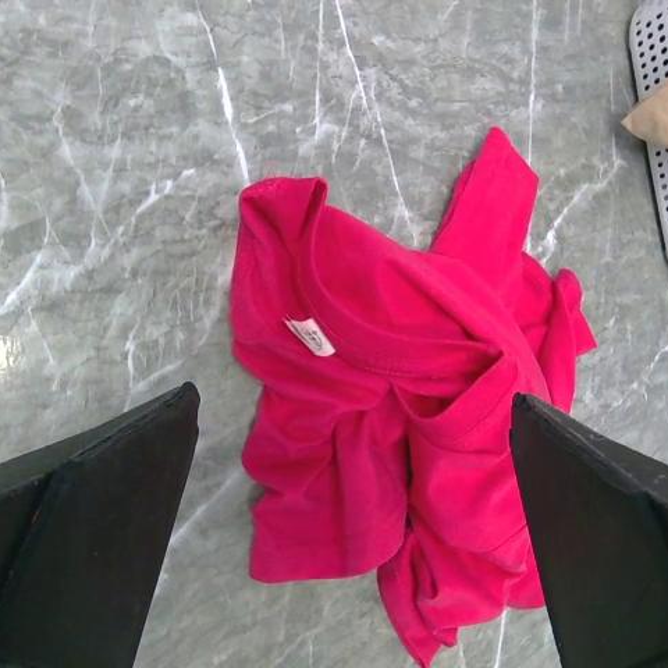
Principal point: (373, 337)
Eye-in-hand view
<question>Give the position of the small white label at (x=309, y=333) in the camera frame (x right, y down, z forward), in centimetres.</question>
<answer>-3.5, -0.2, 29.9</answer>
